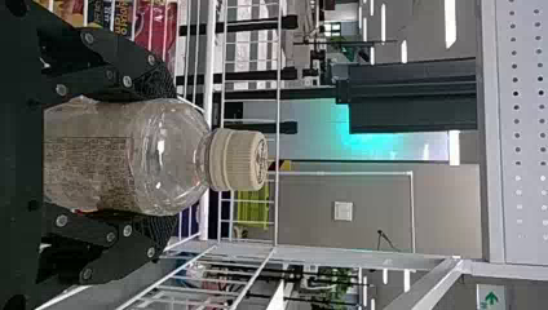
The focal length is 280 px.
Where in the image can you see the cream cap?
[238, 160]

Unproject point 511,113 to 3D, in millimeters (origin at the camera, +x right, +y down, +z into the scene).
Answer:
(263, -46, 314)

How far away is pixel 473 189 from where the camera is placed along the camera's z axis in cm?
176.6

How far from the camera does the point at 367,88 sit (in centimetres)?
123.1

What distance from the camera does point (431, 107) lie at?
1.241 meters

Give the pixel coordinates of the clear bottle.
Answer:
(162, 159)

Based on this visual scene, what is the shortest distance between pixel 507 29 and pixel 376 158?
167.8 centimetres

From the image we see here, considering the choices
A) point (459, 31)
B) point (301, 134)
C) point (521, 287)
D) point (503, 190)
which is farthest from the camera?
point (459, 31)

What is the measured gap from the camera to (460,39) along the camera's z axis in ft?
10.771

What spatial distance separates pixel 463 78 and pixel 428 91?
0.486ft

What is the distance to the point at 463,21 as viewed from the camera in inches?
127.20

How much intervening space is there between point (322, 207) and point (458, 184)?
87.9 cm

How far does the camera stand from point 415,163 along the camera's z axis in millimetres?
1848

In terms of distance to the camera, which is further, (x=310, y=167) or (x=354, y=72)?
(x=310, y=167)

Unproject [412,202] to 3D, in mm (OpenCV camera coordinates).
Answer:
(870, 313, 1806)

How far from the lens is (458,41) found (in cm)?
333.3

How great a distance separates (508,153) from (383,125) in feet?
3.347

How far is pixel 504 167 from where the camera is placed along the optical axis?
31.1cm

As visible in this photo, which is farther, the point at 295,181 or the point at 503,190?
the point at 295,181
